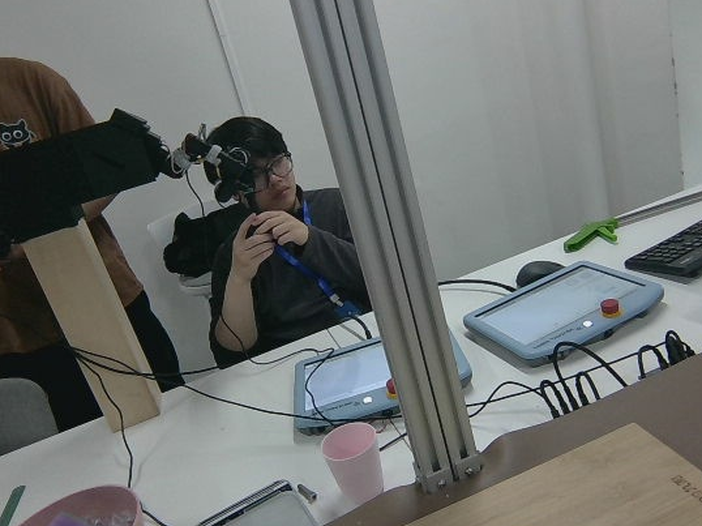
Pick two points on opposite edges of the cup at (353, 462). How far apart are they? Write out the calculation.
Real size ≈ 6.3 cm
Edge pixels: (333, 473), (377, 451)
Apparent size = sqrt((377 - 333)^2 + (473 - 451)^2) = 49 px
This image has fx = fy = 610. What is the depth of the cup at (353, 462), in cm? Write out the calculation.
Depth = focal length * real size / apparent size = 610 * 6.3 / 49 = 78.4 cm
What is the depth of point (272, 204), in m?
1.441
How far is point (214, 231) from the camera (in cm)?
209.3
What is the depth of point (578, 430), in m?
0.660
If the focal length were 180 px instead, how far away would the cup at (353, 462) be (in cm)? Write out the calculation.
Depth = focal length * real size / apparent size = 180 * 6.3 / 49 = 23.1 cm
